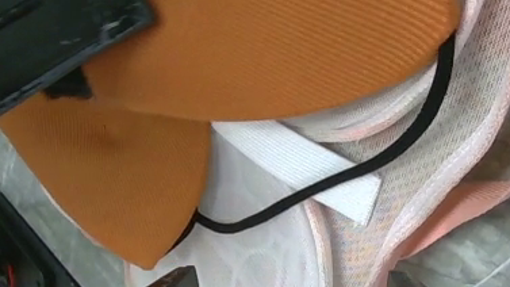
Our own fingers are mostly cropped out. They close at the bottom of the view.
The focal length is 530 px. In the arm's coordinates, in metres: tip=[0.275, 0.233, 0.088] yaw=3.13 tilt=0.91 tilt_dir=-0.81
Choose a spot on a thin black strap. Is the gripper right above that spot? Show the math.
Thin black strap: at (398, 148)
Spot straight below the gripper: (400, 234)
Offset right in the image ≈ -0.001 m
Offset up in the image ≈ 0.030 m
Image right, in the arm's axes = (cos(yaw), sin(yaw)) = (cos(3.13), sin(3.13)) = (-1.000, 0.012)
Image up, in the arm's axes = (-sin(yaw), cos(yaw)) = (-0.012, -1.000)
Move = offset right × image right + offset up × image up = -0.001 × (-1.000, 0.012) + 0.030 × (-0.012, -1.000) = (0.001, -0.030) m
New position = tip + move = (0.275, 0.233) + (0.001, -0.030) = (0.276, 0.203) m
Distance to move = √(0.001² + (-0.030)²) = 0.030 m
Lined up (within 0.02 m)? 0.030 ≥ 0.02, so no
